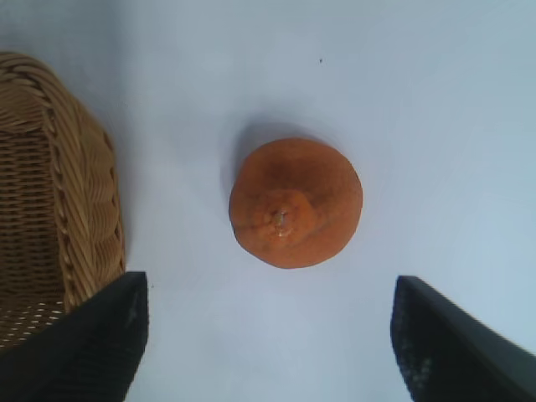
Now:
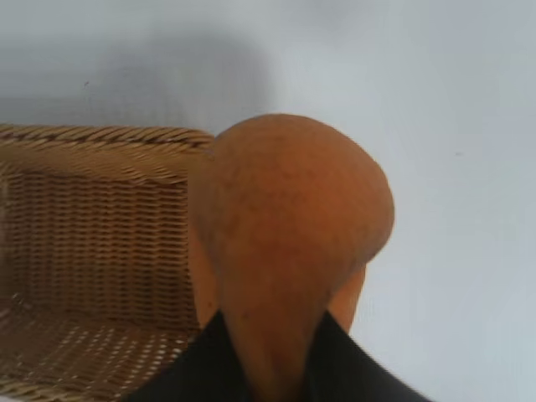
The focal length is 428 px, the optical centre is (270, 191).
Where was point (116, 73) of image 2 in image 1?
out of view
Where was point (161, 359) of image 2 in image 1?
[35, 323]
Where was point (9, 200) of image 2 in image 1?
out of view
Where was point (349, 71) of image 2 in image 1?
out of view
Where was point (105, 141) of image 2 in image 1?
out of view
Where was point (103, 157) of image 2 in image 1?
out of view
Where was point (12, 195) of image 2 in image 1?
out of view
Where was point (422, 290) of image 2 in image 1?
hidden
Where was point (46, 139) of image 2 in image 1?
out of view
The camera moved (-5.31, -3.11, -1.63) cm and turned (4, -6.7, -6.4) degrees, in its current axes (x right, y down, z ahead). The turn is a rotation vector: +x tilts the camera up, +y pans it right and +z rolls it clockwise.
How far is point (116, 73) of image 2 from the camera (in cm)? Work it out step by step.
Match in image 1: out of view, so can't triangulate
Depth ≈ 37.1 cm
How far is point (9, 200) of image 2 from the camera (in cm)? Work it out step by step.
Match in image 1: out of view, so can't triangulate
Depth ≈ 39.1 cm
